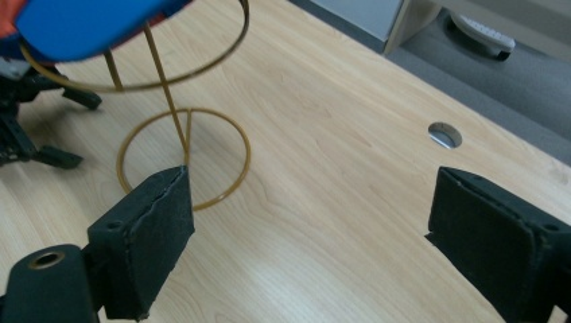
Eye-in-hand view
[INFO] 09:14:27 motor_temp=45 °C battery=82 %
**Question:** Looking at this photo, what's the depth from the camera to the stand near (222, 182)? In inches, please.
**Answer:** 13.7 inches.

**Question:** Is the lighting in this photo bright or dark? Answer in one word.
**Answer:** Bright

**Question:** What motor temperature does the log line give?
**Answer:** The log line gives a motor temperature of 45 °C.

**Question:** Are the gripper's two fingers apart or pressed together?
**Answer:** The two fingers are wide apart.

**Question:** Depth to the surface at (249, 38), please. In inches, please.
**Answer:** 20.4 inches.

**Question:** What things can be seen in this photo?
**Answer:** There is a wooden table with a round hole in it, a gold wire stand with something blue on it, a black object at the left edge, dark gripper fingers, and a grey floor beyond the table.

